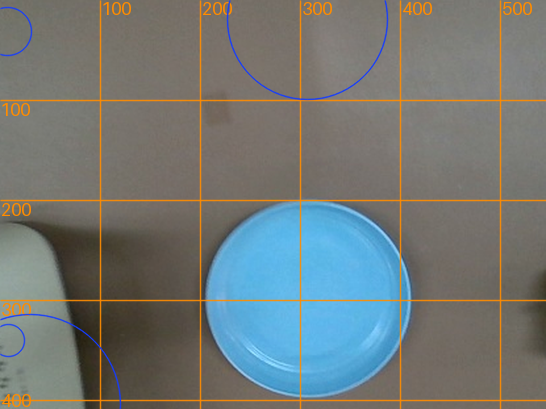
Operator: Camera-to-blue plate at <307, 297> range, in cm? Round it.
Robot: 51
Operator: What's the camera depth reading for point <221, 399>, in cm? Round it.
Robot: 53
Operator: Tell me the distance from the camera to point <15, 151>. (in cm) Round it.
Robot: 50
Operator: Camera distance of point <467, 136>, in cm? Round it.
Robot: 50
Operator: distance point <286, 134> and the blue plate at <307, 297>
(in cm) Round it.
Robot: 16
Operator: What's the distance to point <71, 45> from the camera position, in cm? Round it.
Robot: 49
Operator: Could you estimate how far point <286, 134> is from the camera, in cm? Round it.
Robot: 50
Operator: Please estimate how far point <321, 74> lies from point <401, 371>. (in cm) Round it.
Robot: 31
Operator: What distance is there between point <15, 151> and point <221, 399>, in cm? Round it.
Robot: 33
